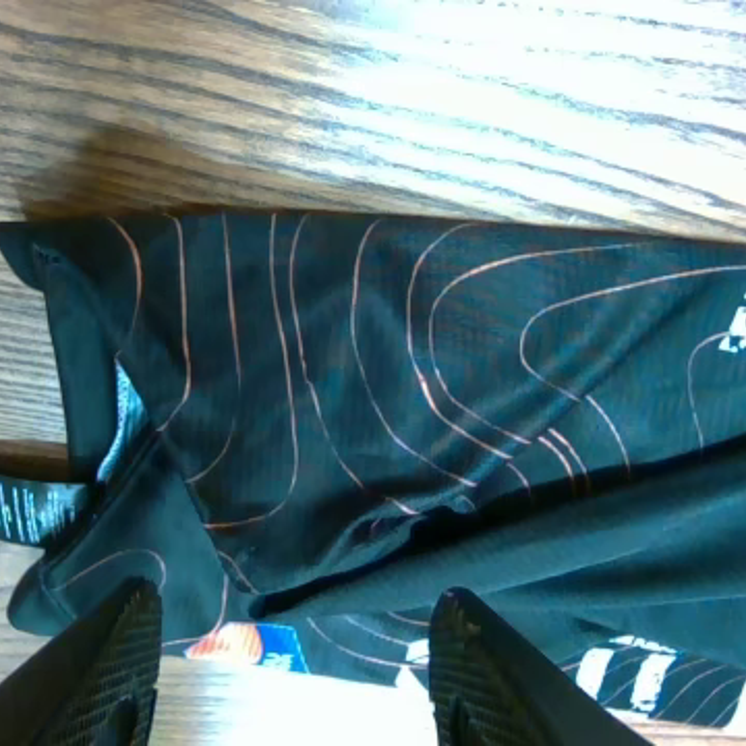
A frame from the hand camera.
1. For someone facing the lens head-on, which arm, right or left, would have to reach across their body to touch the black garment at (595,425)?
right
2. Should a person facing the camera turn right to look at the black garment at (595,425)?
no
